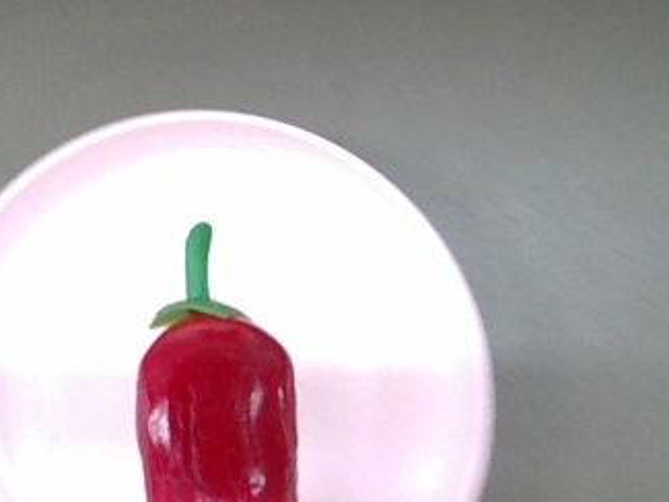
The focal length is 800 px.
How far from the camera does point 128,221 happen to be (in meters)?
0.29

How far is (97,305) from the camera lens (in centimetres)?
28.7

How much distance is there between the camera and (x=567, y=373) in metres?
0.29

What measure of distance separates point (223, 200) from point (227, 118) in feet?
0.10

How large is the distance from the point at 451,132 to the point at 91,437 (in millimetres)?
174

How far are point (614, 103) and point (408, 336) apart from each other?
114 millimetres

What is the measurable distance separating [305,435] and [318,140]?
0.10 meters

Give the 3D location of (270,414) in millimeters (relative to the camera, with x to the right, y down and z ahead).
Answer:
(-11, 29, 138)

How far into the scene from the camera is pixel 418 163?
301 mm

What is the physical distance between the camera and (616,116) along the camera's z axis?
302 mm

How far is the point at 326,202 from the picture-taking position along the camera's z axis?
0.29m

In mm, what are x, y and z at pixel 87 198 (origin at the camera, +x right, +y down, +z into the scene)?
(-89, -19, 284)

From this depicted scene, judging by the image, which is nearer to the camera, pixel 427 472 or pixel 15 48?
pixel 427 472

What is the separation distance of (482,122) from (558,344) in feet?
0.28

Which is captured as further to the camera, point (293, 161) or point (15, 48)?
point (15, 48)

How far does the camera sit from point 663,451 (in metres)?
0.29

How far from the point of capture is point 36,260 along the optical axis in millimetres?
282

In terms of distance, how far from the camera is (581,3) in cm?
30.7

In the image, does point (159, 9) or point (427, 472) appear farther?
point (159, 9)

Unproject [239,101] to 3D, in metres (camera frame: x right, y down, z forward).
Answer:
(-0.036, -0.056, 0.304)

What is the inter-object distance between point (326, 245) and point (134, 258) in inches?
2.76
